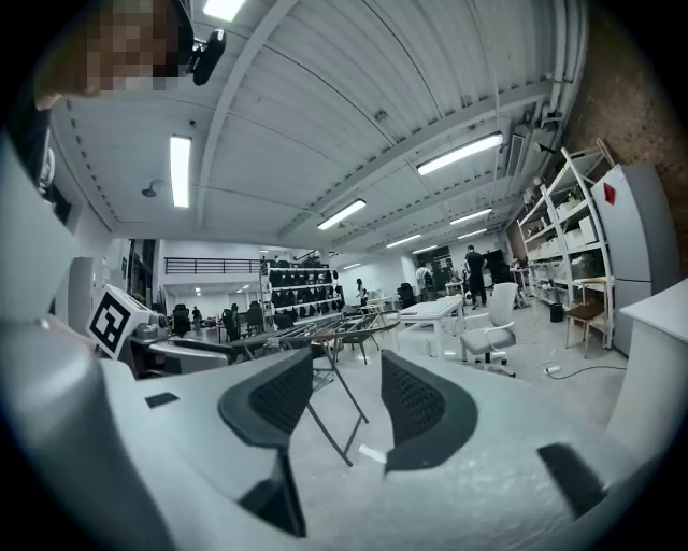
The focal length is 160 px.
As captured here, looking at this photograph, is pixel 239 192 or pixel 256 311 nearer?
pixel 239 192

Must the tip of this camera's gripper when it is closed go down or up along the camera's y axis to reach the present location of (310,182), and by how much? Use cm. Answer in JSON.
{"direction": "up", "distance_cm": 146.4}

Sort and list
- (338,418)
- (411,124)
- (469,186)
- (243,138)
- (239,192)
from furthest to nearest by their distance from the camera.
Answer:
(469,186), (239,192), (411,124), (243,138), (338,418)

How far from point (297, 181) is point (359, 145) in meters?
1.10

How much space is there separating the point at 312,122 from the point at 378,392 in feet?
9.96

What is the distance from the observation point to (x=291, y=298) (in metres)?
3.50

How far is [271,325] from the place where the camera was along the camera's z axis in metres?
3.21

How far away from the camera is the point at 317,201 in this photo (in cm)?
299.1

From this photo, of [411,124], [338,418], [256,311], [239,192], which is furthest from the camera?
[256,311]

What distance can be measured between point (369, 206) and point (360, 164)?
1.38 meters

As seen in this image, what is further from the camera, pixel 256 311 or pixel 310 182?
pixel 256 311

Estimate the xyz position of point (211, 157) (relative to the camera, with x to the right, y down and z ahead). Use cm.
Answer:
(-148.4, -122.8, 125.3)

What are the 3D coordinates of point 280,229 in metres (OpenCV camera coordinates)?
(-1.671, -0.996, 3.871)

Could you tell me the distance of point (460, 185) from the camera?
9.408ft

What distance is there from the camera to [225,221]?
2861mm

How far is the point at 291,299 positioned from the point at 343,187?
254.8 cm

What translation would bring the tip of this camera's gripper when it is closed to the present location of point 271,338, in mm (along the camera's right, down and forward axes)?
(-430, 356, 750)

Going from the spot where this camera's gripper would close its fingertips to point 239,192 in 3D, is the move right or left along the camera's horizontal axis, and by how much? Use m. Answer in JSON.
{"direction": "left", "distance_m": 1.724}

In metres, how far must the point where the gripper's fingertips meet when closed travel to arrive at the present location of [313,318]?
3.92

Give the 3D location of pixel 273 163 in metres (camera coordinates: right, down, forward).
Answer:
(-0.976, -1.431, 1.845)

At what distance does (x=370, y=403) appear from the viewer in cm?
132.8

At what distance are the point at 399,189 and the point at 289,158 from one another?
2.18m

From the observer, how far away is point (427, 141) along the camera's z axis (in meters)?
1.58

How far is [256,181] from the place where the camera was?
6.860ft

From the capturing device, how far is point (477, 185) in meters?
2.63

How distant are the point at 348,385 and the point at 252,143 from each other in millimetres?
3125

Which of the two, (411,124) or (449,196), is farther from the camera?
(449,196)
